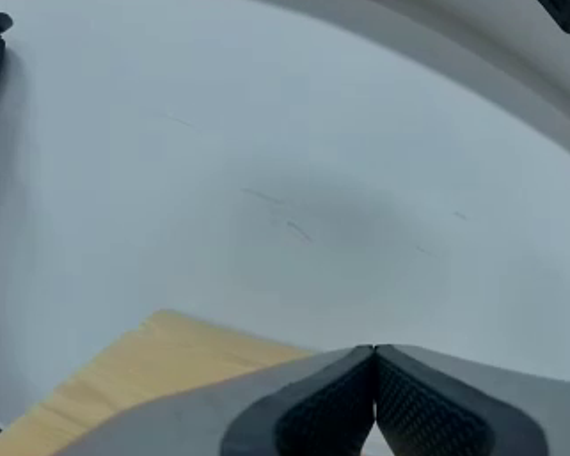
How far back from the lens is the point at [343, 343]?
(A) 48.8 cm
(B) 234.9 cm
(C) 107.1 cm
(A) 48.8 cm
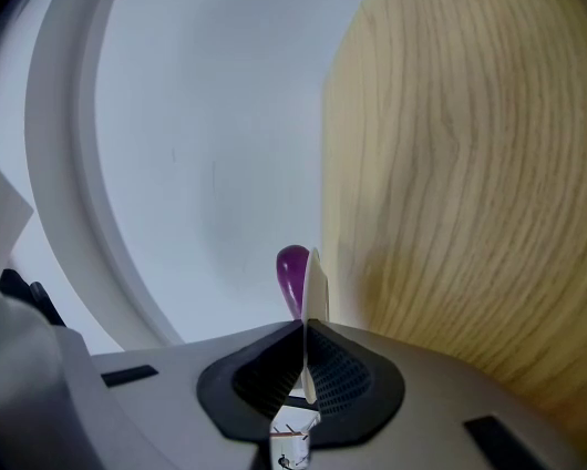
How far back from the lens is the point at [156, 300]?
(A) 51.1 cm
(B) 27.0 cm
(A) 51.1 cm
